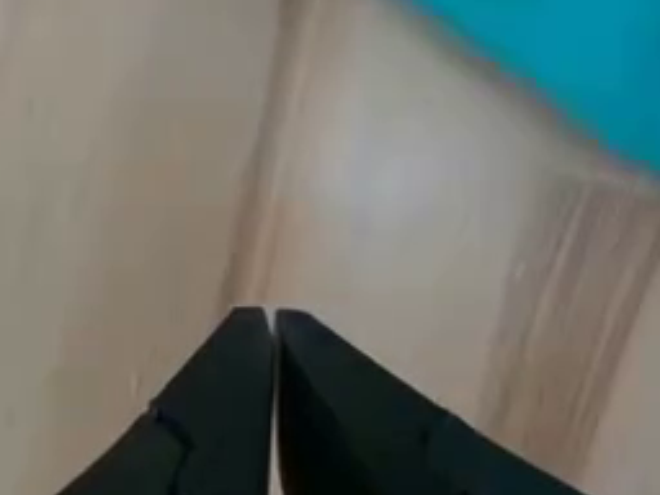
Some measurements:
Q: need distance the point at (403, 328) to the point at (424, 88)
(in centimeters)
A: around 5.0 cm
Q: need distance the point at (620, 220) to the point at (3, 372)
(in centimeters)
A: around 13.1 cm
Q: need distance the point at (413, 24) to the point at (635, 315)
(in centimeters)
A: around 7.5 cm
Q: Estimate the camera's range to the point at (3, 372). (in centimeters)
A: around 16.7 cm
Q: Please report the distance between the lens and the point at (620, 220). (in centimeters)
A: around 18.2 cm
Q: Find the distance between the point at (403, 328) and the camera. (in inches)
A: around 7.0 in
